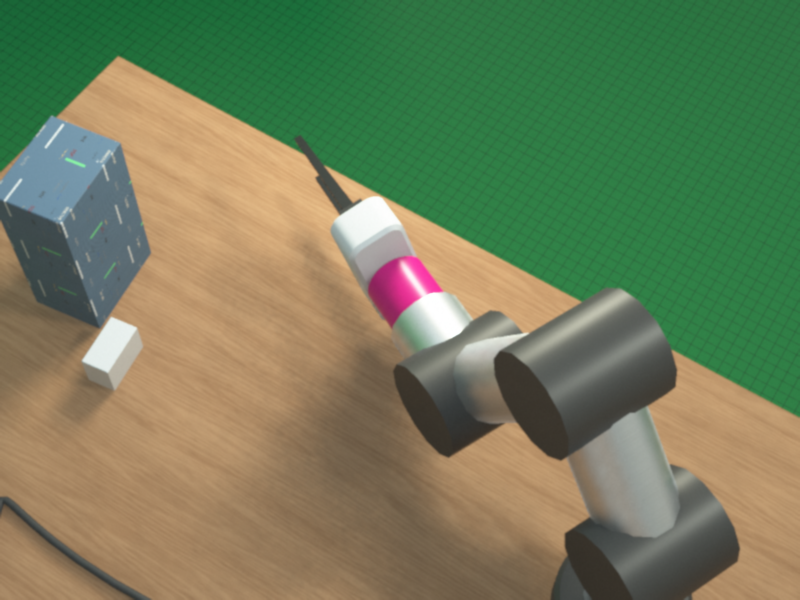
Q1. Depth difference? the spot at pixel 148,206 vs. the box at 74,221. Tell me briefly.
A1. It's 19.2 cm deeper.

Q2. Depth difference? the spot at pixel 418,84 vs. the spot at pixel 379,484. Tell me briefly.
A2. It's 117.2 cm deeper.

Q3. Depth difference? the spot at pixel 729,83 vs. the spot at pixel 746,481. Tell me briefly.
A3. It's 117.8 cm deeper.

